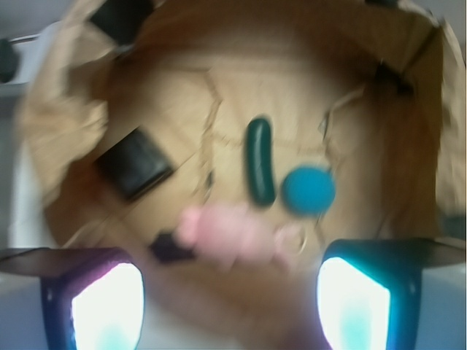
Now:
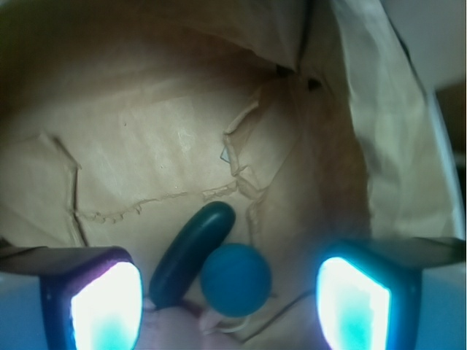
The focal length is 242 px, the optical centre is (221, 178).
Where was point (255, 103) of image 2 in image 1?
[353, 95]
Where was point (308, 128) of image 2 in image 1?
[385, 124]
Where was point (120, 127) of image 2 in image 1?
[257, 83]
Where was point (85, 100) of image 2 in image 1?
[241, 58]
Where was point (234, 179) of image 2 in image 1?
[324, 144]
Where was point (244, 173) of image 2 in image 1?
[332, 142]
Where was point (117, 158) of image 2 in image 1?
[248, 104]
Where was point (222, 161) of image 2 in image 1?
[320, 128]
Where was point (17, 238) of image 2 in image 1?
[162, 136]
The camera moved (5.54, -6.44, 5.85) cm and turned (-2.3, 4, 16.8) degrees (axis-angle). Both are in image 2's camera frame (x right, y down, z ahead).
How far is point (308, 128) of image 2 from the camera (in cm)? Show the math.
Match in image 1: (385, 124)
Lens distortion: too large to triangulate
Estimated depth ≈ 16.2 cm
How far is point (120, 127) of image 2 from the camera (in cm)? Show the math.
Match in image 1: (257, 83)
Lens distortion: small
Without the rotation = (257, 83) rotated by (2.3, -4, -16.8) degrees = (210, 68)
Parallax in x = 210 - 120 = 90 px
Pixels from centre = 210 - 221 = -11 px
Depth = (focal length · move right - pixels from centre · move ahead) / parallax = (242 · 5.54 - (-11) · 5.85) / 90 = (1340.68 - (-64.35)) / 90 = 1405.03 / 90 = 15.6 cm
